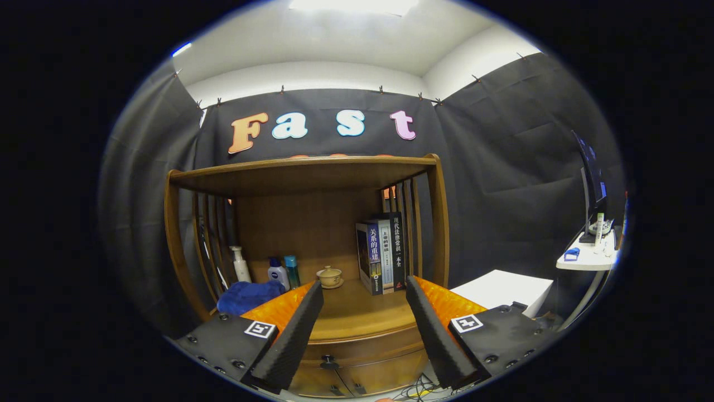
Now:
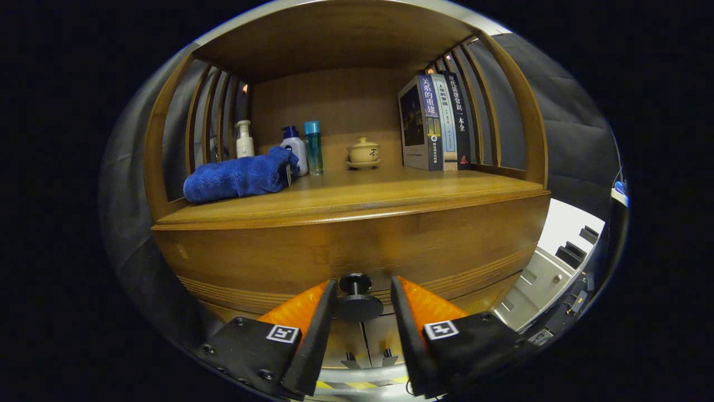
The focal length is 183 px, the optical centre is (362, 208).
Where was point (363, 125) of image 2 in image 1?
[329, 249]
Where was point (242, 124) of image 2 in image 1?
[235, 250]
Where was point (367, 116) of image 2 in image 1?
[331, 243]
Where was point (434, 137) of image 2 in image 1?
[376, 276]
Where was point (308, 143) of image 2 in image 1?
[289, 271]
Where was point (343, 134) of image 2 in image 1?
[314, 259]
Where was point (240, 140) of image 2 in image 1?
[236, 262]
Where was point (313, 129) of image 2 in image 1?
[292, 264]
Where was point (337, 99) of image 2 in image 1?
[307, 228]
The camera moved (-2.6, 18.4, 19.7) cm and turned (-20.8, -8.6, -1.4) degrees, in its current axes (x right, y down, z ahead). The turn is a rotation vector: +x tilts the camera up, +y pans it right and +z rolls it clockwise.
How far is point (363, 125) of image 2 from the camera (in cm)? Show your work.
Same point in image 1: (329, 249)
Lens distortion: too large to triangulate
Depth by eye ≈ 43.1 cm
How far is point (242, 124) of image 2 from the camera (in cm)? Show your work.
Same point in image 1: (235, 250)
Lens distortion: too large to triangulate
Depth by eye ≈ 31.0 cm
